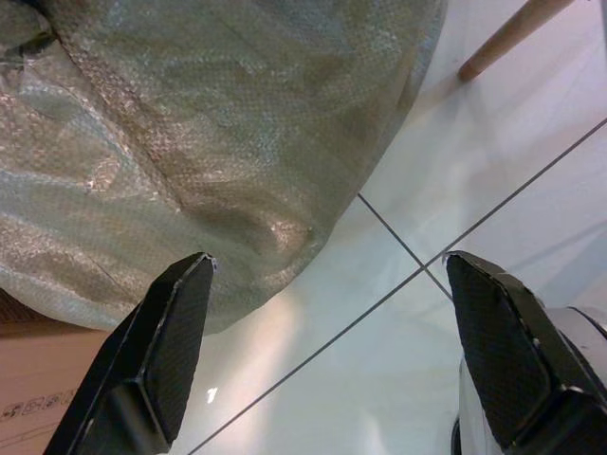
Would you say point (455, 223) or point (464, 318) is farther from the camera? point (455, 223)
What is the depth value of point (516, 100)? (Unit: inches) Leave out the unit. 17.1
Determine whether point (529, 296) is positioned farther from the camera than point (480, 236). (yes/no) No.
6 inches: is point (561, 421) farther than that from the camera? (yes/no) No.
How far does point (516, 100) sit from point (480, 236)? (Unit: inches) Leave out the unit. 6.3
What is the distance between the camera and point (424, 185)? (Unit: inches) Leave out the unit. 18.4
